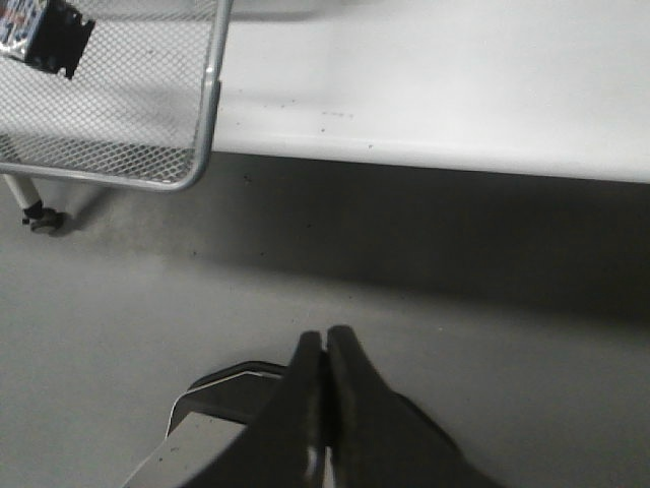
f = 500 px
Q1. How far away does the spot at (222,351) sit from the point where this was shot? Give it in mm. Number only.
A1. 1131

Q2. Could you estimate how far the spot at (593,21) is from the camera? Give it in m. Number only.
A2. 0.286

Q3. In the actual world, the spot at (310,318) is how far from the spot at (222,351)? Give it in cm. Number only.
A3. 21.8

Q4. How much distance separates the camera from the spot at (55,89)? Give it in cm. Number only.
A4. 37.4

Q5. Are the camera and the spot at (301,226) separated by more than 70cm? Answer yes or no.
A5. Yes.

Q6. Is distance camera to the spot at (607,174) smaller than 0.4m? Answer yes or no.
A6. Yes.

